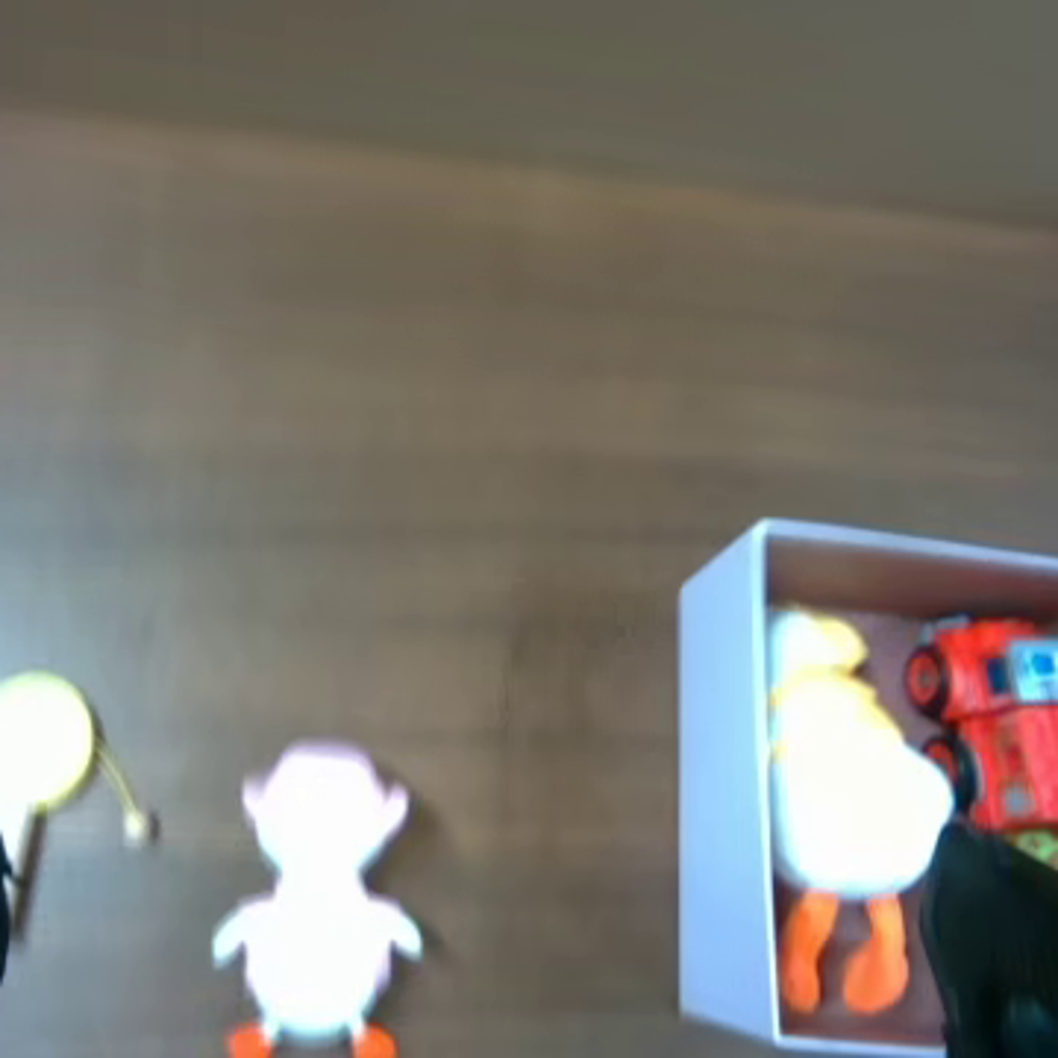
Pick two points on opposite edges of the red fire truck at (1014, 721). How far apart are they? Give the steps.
Actual size ~ 9.0 cm
Edges: (986, 622), (1043, 823)
Apparent size = sqrt((1043 - 986)**2 + (823 - 622)**2) = 209 px
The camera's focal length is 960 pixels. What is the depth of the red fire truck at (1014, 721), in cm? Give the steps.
Distance from the camera = focal length * actual size / apparent size = 960 * 9.0 / 209 = 41.3 cm
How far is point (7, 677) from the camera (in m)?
0.413
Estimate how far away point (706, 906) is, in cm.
38.4
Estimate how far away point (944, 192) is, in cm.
56.5
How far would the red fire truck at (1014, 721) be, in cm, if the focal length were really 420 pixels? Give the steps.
Distance from the camera = focal length * actual size / apparent size = 420 * 9.0 / 209 = 18.1 cm
